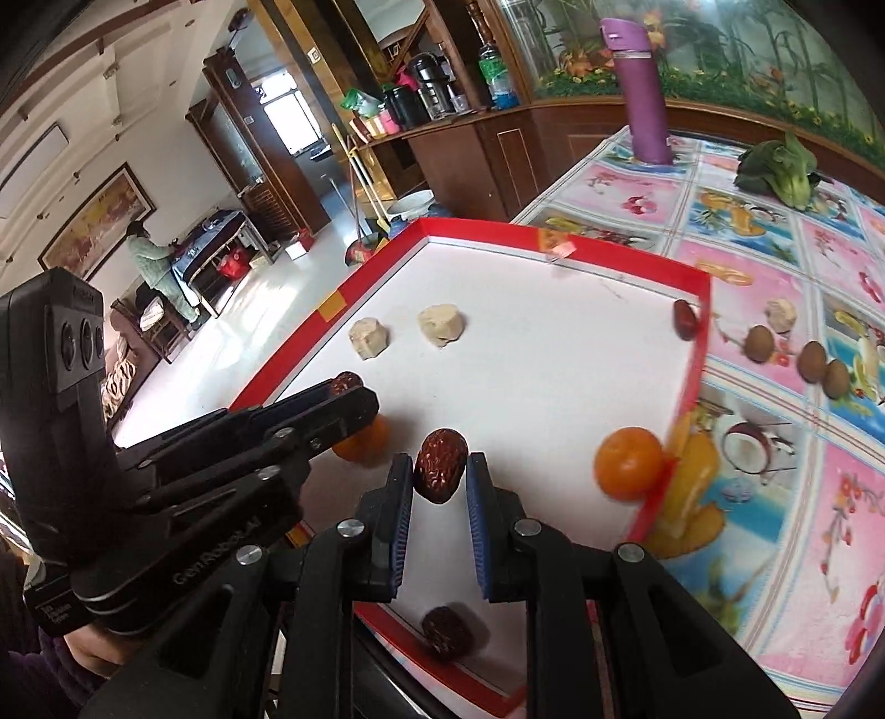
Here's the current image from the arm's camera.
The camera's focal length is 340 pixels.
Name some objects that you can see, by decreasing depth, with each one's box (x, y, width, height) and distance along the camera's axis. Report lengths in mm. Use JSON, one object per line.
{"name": "wooden chair", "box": [112, 283, 79, 81], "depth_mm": 2891}
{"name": "beige ginger piece", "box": [348, 317, 40, 44], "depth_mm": 234}
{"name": "beige ginger piece", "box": [418, 304, 47, 43], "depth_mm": 217}
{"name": "white board with red border", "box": [232, 219, 478, 498], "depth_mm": 195}
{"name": "brown nut", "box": [673, 299, 26, 42], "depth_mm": 166}
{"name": "orange fruit", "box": [594, 427, 70, 75], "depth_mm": 120}
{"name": "brown nut", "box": [414, 429, 54, 75], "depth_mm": 118}
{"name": "brown nut", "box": [421, 606, 53, 55], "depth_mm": 109}

